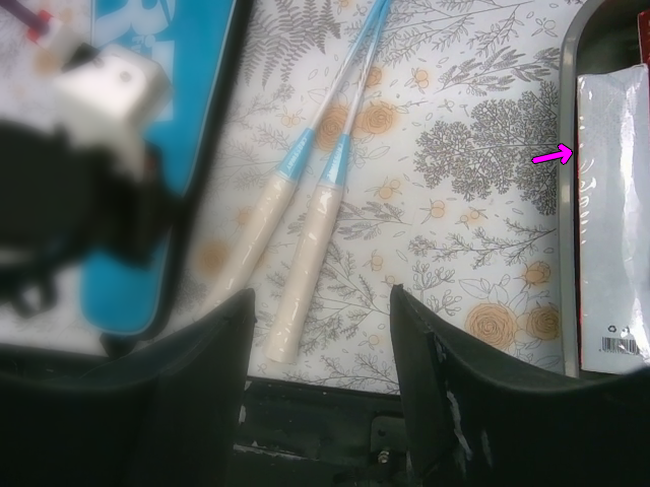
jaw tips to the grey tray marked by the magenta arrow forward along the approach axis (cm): 13.1
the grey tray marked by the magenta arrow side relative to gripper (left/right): right
